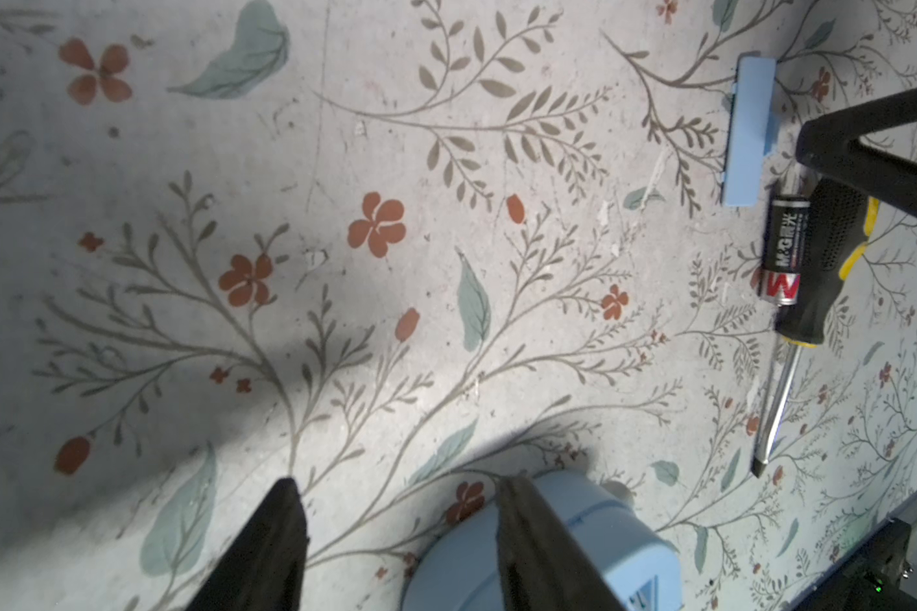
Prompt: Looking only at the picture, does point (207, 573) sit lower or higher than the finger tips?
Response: lower

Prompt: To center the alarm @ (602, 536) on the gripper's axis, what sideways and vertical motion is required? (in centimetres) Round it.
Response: right by 6 centimetres; down by 4 centimetres

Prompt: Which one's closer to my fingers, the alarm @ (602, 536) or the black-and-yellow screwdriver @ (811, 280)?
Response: the alarm

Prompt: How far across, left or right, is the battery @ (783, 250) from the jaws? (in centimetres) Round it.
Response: right by 18 centimetres

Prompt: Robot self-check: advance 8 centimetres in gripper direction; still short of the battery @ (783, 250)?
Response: yes

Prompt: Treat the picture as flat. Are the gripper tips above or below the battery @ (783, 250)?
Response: below

